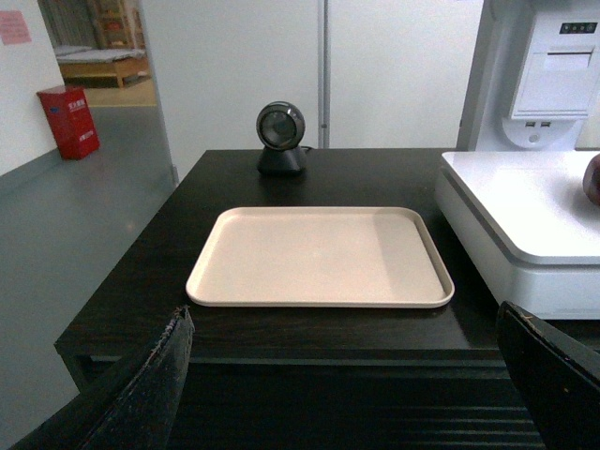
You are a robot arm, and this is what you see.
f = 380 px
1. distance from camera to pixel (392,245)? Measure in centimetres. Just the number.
51.4
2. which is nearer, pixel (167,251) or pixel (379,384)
pixel (379,384)
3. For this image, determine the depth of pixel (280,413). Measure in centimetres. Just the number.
40.3
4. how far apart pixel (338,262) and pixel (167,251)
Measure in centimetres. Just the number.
23.5
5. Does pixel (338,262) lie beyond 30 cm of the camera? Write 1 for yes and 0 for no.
1
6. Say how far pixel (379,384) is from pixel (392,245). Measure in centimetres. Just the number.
19.5
